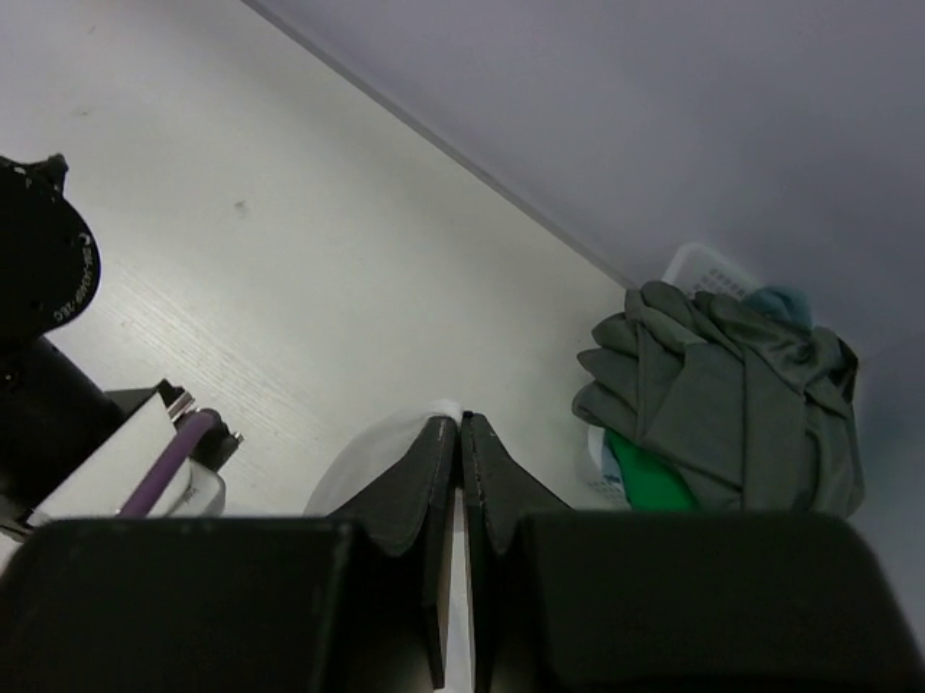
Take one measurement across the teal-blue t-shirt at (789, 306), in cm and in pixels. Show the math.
Actual size ≈ 7.1 cm
Edges: (752, 292), (810, 314)
Apparent size = sqrt((810 - 752)^2 + (314 - 292)^2) = 62 px
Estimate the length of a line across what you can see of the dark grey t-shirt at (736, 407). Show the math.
Actual size ≈ 22.7 cm
Edges: (590, 375), (855, 433)
Apparent size = sqrt((855 - 590)^2 + (433 - 375)^2) = 271 px
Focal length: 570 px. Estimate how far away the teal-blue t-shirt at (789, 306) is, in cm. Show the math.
Distance from the camera = focal length * actual size / apparent size = 570 * 7.1 / 62 = 65.3 cm
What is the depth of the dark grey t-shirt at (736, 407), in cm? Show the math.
Distance from the camera = focal length * actual size / apparent size = 570 * 22.7 / 271 = 47.7 cm
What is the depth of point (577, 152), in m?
0.688
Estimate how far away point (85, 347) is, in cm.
49.6
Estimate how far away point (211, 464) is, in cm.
20.9
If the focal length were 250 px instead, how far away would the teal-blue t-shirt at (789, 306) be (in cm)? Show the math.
Distance from the camera = focal length * actual size / apparent size = 250 * 7.1 / 62 = 28.6 cm
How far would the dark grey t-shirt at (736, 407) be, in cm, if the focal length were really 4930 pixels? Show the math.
Distance from the camera = focal length * actual size / apparent size = 4930 * 22.7 / 271 = 413.0 cm
